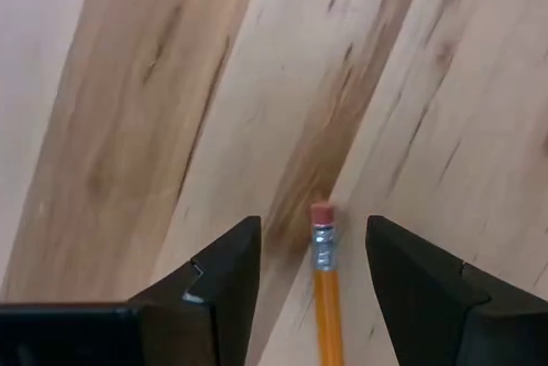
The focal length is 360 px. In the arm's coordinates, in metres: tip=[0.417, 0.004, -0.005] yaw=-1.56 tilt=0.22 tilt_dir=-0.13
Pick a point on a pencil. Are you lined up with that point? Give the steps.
Pencil: pixel (326, 281)
Spot straight below the gripper: (320, 233)
Error right in the image ≈ 0.002 m
Error up in the image ≈ -0.016 m
Image right, in the arm's axes = (cos(yaw), sin(yaw)) = (cos(-1.56), sin(-1.56)) = (0.011, -1.000)
Image up, in the arm's axes = (-sin(yaw), cos(yaw)) = (1.000, 0.011)
Move = error right * image right + error up * image up = 0.002 * (0.011, -1.000) + (-0.016) * (1.000, 0.011) = (-0.016, -0.002) m
New position = tip + move = (0.417, 0.004) + (-0.016, -0.002) = (0.401, 0.002) m
Length of the move = sqrt((-0.016)^2 + (-0.002)^2) = 0.016 m
Lined up (within 0.02 m)? 0.016 < 0.02, so yes
